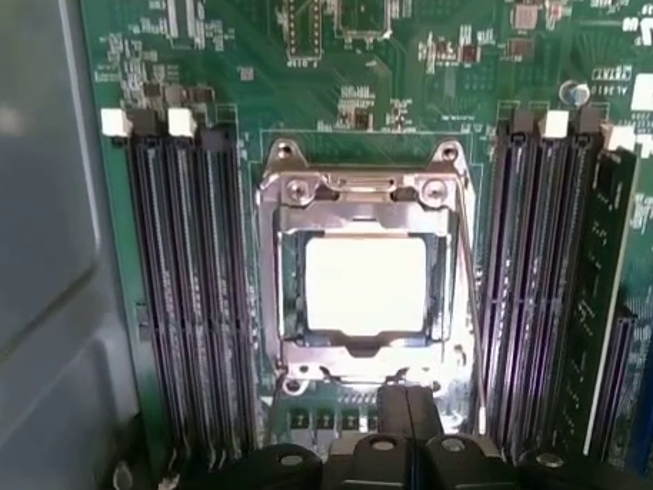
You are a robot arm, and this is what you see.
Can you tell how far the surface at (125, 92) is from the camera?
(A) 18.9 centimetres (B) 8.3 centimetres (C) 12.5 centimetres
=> A
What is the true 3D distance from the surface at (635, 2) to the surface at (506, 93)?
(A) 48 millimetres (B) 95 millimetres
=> A
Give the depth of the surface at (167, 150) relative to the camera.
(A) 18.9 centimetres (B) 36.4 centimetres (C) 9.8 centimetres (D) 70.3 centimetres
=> A
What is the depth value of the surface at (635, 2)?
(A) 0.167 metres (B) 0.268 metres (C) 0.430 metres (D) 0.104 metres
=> A
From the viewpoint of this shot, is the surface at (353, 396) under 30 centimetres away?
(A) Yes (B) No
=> A
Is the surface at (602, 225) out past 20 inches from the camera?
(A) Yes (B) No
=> B
